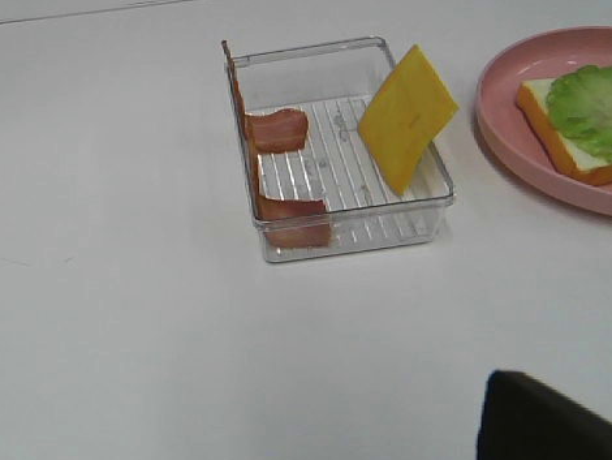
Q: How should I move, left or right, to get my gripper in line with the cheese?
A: right
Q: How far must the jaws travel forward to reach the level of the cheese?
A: ~37.3 cm
